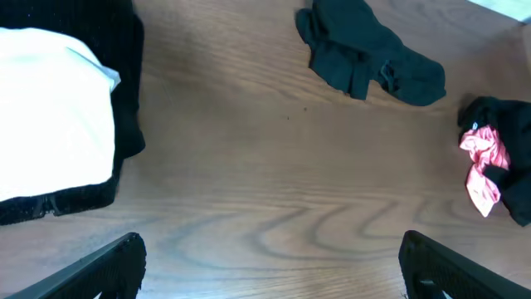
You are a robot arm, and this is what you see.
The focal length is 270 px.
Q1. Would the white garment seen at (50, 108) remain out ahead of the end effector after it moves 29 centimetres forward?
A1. no

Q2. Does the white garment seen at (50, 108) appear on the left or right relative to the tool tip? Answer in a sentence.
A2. The lateral correction needed for the white garment seen at (50, 108) is to the left.

